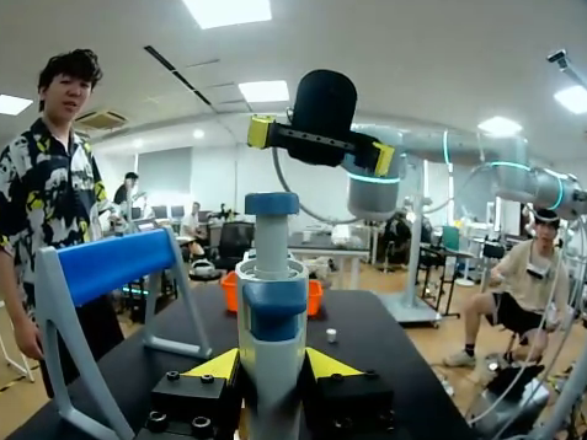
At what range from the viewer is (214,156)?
565.0cm

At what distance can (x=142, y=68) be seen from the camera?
211.2 cm

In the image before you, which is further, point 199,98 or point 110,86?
point 199,98

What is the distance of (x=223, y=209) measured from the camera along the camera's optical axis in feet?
15.755

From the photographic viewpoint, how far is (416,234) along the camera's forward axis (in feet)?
8.180

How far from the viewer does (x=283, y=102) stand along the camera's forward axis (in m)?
3.715

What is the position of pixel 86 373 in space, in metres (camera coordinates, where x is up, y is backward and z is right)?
(-0.155, -0.174, -0.217)

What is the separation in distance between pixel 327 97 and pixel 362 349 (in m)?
0.512

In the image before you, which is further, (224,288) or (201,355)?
(224,288)

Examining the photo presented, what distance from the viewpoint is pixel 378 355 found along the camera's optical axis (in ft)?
1.625

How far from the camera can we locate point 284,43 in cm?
208.4

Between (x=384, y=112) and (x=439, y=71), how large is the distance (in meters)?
1.580

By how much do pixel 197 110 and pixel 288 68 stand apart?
1820 millimetres

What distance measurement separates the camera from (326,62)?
7.989 ft

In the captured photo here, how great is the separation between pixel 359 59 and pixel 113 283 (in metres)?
2.869

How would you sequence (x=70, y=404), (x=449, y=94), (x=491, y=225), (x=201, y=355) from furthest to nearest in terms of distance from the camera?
1. (x=491, y=225)
2. (x=449, y=94)
3. (x=201, y=355)
4. (x=70, y=404)

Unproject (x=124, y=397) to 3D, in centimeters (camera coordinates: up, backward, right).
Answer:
(-28.7, -28.9, -27.6)

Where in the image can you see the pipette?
(272, 316)
